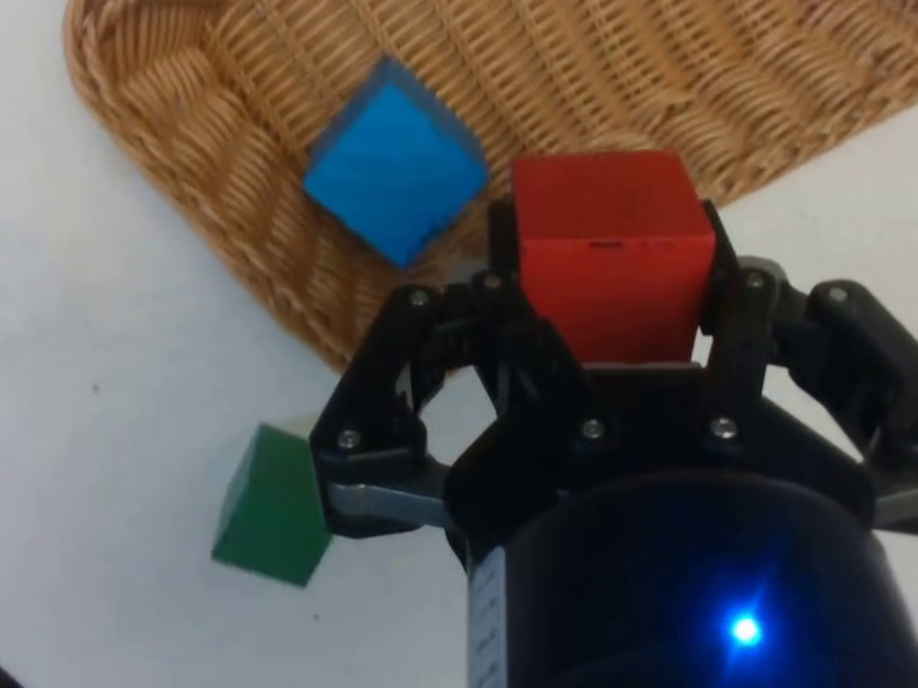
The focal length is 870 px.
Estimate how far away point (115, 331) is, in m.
0.410
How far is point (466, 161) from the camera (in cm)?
31.1
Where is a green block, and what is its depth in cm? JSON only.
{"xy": [273, 533], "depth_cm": 41.2}
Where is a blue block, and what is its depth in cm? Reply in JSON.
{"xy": [396, 168], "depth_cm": 31.0}
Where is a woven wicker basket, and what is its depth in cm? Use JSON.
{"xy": [218, 92], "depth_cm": 34.1}
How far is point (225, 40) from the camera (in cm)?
33.6
